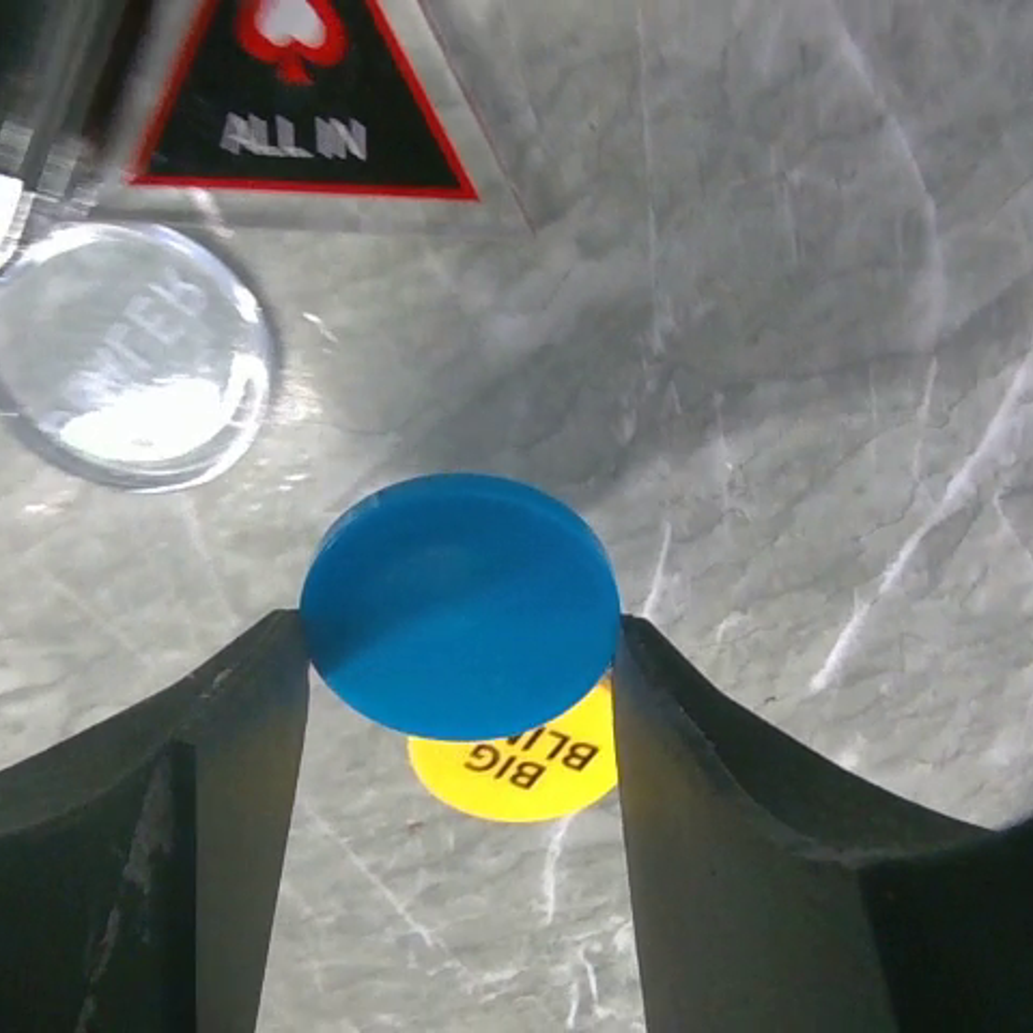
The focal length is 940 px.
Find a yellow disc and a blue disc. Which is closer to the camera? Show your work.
Yellow disc: pixel (532, 775), depth: about 21.4 cm
Blue disc: pixel (461, 586), depth: about 14.1 cm
Depths: 14.1 < 21.4
Answer: blue disc
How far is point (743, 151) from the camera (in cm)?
14.4
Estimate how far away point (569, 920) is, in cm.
25.6
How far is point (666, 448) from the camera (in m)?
0.173
